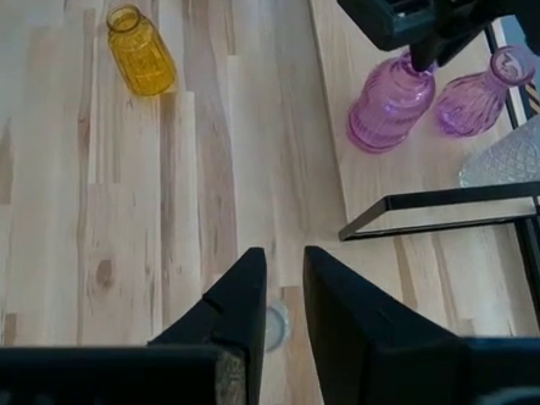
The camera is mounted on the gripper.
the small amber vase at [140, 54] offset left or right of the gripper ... 130mm left
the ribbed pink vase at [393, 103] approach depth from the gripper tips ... 254mm
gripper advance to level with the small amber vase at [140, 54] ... 364mm
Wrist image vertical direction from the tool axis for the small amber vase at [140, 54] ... up
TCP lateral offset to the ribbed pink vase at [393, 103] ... 115mm right
